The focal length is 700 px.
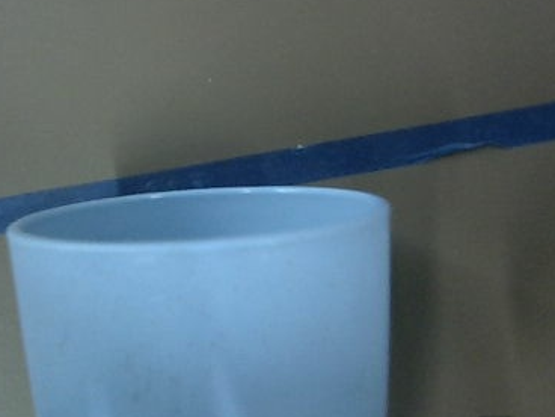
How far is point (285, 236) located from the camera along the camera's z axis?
12.8cm

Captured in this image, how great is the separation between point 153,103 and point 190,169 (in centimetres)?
2.1

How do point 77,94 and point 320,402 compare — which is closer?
point 320,402

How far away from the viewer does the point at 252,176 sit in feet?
0.623

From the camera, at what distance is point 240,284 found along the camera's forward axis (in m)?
0.124

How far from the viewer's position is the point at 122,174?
0.188 meters

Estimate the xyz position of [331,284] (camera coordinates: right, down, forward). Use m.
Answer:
(0.010, 0.014, 0.133)

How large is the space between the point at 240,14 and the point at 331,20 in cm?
2.4

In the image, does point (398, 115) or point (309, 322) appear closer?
point (309, 322)

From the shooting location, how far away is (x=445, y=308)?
0.195m

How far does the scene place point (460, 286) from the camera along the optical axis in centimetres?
19.5

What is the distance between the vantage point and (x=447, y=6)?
191 mm

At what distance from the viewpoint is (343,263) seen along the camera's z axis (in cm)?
13.6

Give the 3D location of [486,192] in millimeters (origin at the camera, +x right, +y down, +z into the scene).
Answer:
(55, -4, 194)

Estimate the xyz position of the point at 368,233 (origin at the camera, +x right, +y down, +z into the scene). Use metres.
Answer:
(0.018, 0.005, 0.145)

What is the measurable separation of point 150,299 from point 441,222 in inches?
3.84

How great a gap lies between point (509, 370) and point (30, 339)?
12.6 cm

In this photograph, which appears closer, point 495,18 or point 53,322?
point 53,322

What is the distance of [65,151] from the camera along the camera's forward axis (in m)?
0.186

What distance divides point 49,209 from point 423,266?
0.335 ft

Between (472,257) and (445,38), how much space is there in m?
0.059
